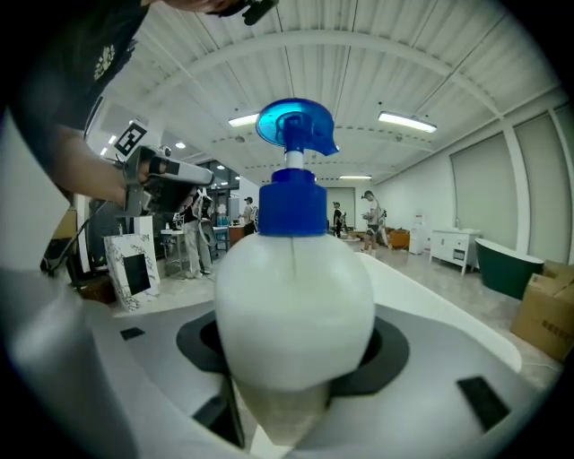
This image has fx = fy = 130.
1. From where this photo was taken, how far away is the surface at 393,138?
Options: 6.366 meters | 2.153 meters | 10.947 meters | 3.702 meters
2.153 meters
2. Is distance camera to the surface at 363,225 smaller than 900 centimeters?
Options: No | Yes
Yes
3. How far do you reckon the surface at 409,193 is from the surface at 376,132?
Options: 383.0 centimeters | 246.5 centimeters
246.5 centimeters
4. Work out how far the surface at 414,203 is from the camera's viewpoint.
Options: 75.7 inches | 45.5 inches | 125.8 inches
125.8 inches
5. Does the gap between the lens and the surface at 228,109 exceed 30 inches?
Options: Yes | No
Yes
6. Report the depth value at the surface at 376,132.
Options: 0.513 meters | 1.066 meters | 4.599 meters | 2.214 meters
2.214 meters
